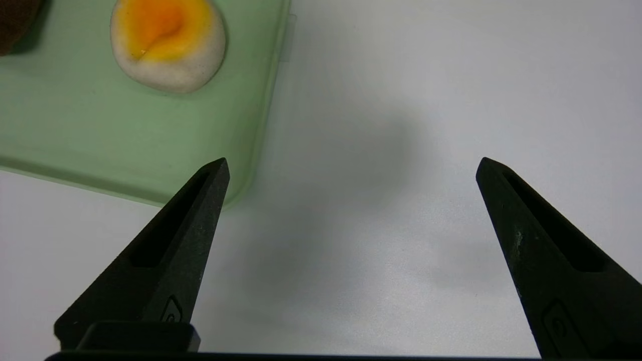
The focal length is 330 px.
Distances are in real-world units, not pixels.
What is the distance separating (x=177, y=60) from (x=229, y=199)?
3.53 inches

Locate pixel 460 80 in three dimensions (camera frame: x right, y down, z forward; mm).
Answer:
(86, -64, 204)

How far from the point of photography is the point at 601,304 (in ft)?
0.208

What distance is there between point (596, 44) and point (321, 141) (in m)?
0.178

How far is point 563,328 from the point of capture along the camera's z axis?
7.1cm

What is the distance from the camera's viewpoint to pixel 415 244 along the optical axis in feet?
0.684

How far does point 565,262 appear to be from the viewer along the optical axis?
2.85 inches

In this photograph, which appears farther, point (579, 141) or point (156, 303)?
point (579, 141)

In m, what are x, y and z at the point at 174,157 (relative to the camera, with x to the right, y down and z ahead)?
(-0.101, -0.017, 0.219)

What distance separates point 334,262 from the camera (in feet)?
0.699

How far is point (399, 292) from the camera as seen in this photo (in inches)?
8.26

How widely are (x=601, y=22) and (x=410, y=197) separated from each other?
0.514 feet

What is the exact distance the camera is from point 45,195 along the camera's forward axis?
0.230 m

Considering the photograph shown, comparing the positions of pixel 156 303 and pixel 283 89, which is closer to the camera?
pixel 156 303

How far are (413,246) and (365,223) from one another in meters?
0.033

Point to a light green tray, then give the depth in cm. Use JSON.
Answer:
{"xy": [75, 120], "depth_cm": 22.5}

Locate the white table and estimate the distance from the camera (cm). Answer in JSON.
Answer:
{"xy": [376, 260], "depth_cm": 21.1}

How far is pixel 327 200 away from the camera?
0.213m
